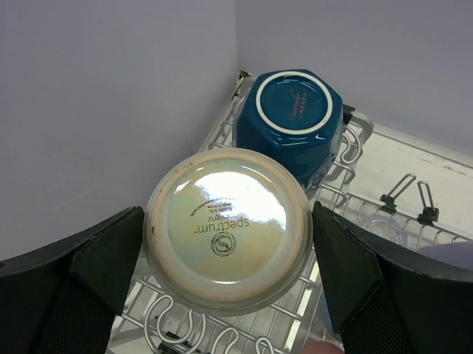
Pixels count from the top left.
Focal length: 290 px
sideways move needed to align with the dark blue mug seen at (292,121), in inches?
right: 1.5
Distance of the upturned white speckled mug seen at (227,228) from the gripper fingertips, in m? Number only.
0.016
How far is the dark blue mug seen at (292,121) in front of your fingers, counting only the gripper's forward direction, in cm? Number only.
5.7
